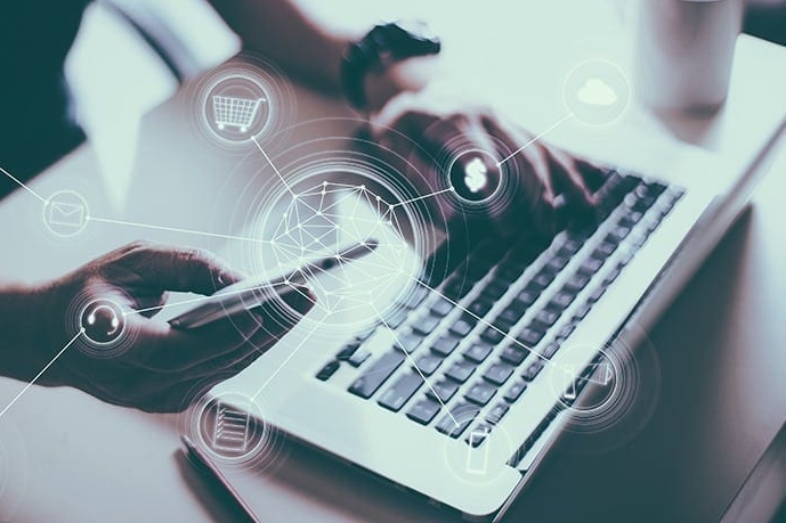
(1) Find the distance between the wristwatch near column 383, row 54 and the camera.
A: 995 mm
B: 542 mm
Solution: A
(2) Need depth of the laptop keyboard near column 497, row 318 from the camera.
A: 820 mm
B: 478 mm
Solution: A
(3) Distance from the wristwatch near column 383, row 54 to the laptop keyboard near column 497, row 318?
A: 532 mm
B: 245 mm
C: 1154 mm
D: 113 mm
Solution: B
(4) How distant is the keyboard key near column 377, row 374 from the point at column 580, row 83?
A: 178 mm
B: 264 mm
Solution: B
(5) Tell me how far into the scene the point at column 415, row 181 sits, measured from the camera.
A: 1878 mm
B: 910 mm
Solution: B
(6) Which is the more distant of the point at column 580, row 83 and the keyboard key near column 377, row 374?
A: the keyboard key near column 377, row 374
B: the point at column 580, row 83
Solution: B
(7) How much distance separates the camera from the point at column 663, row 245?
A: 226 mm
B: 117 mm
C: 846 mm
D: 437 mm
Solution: C
